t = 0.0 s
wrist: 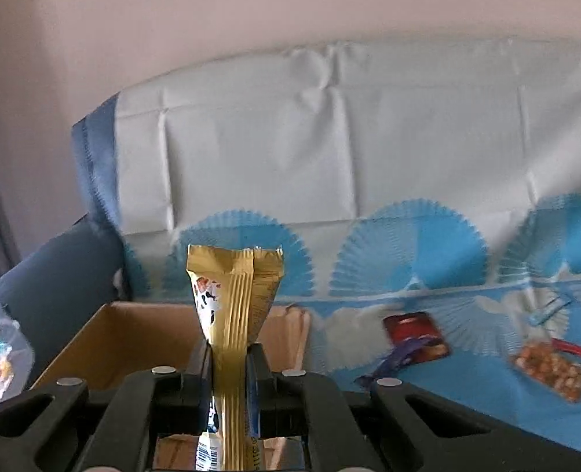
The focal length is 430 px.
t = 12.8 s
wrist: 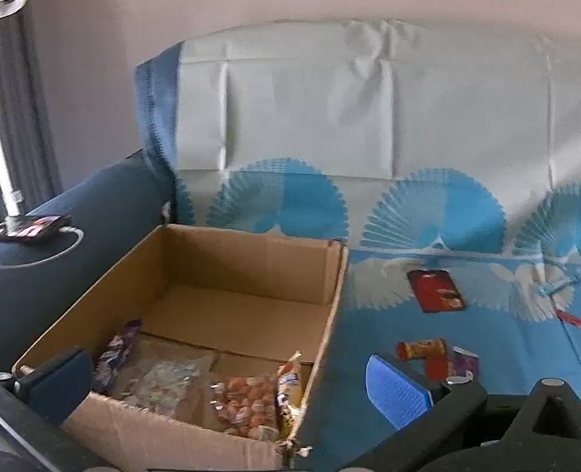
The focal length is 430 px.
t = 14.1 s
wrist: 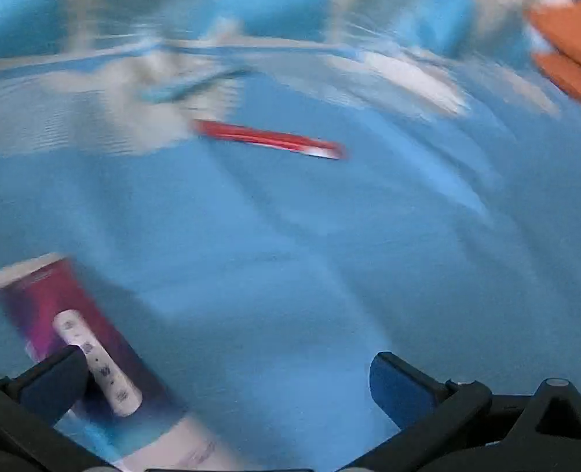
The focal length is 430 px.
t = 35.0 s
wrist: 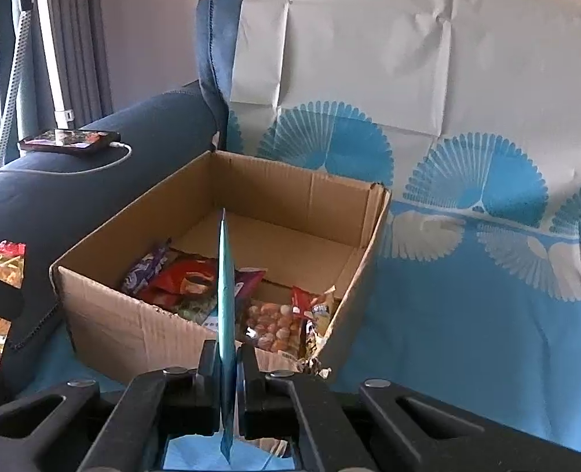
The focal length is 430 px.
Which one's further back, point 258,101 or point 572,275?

point 258,101

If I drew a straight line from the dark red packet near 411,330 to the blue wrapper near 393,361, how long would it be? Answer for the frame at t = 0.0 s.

0.092 m

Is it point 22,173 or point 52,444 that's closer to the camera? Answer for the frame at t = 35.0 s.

point 52,444

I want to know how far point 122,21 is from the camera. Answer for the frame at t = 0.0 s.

0.804 m

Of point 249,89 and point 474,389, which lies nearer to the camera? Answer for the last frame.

point 474,389

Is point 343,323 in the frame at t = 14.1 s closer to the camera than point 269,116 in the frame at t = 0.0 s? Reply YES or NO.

YES

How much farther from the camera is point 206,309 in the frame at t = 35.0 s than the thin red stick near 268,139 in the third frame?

0.173 m

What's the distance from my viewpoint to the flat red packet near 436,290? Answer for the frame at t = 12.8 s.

0.691 m

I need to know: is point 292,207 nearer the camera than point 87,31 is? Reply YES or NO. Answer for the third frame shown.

YES

